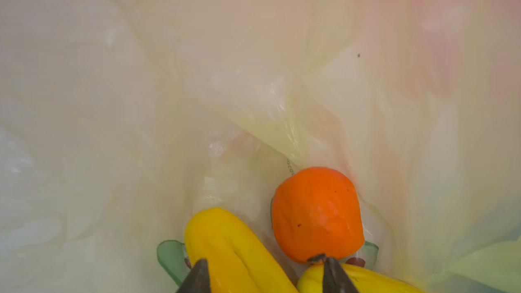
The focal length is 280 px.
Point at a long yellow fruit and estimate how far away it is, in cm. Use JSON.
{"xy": [251, 290], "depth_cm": 18.0}
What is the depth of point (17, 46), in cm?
27.2
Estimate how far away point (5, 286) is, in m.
0.176
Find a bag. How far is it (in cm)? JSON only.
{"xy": [122, 73], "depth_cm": 29.3}
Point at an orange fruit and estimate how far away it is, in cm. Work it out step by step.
Position in the image: (317, 214)
Edges: (271, 219), (359, 209)
Span in pixels = sqrt((359 - 271)**2 + (219 - 209)**2) = 89 px
True span ~ 7.0 cm
Depth = focal length * true span / span in pixels = 280 * 7.0 / 89 = 22.0 cm
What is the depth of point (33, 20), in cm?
29.5
